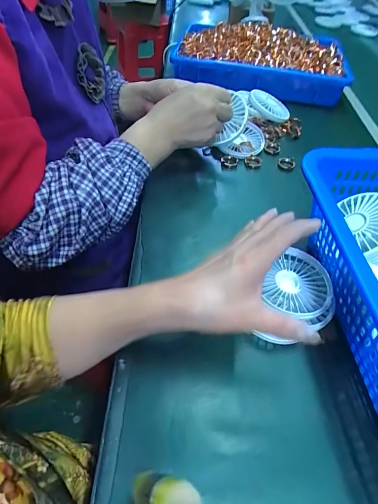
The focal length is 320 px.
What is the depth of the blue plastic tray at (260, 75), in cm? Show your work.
Edges: (173, 71), (352, 72)
Real size ≈ 41.5 cm
Size in pixels = √((352 − 173)² + (72 − 71)²) = 179 px
Depth = focal length × real size / size in pixels = 320 × 41.5 / 179 = 74.2 cm
